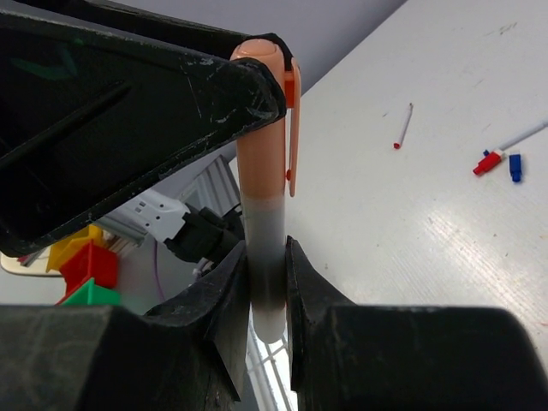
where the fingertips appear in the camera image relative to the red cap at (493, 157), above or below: below
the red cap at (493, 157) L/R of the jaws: right
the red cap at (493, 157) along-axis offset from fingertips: 23.6 centimetres
